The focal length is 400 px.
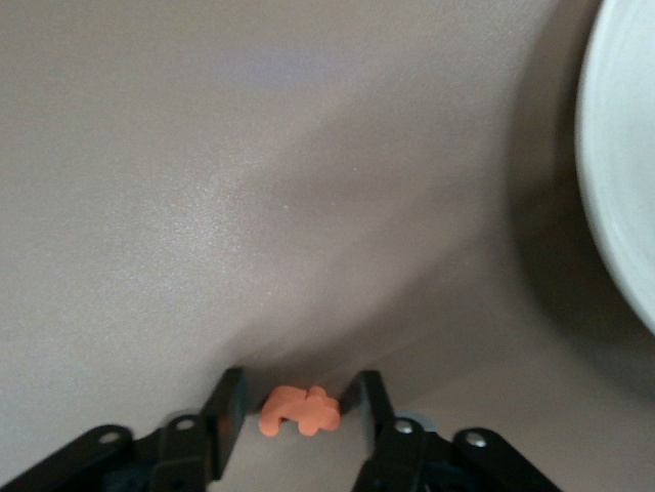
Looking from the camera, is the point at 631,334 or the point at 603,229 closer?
the point at 603,229

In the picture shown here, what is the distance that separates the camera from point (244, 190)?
5.79 inches

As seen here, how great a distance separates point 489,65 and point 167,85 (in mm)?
116

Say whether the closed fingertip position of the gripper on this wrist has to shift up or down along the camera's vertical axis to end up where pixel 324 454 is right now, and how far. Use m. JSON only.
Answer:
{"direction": "down", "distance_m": 0.023}

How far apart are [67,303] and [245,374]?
76mm

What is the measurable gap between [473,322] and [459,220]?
39 mm

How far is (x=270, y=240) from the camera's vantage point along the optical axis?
14.9 cm

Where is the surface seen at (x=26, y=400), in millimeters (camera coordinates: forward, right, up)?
(161, -124, -62)

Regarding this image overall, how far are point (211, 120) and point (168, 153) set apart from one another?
20 millimetres

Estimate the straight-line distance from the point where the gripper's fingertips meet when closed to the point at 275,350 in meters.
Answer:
0.025

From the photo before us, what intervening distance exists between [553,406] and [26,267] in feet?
0.698

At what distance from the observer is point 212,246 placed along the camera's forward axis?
0.150 meters

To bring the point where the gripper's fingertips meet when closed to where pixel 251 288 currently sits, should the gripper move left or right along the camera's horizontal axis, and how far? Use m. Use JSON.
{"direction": "left", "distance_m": 0.019}

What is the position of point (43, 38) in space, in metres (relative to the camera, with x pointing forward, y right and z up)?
(0.143, -0.105, 0.076)

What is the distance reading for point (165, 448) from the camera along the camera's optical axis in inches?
4.13

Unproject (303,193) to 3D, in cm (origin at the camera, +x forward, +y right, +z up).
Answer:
(14.6, -1.0, 2.0)

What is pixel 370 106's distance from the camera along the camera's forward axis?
14.2 cm

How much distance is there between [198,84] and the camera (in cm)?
14.3

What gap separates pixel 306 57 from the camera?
140mm

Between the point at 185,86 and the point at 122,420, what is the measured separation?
5.28 inches

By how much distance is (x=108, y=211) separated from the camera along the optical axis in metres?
0.150

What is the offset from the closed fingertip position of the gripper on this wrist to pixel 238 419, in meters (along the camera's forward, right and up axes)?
(-0.015, -0.024, -0.005)

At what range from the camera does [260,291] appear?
0.151 meters

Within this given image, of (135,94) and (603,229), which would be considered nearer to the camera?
(603,229)
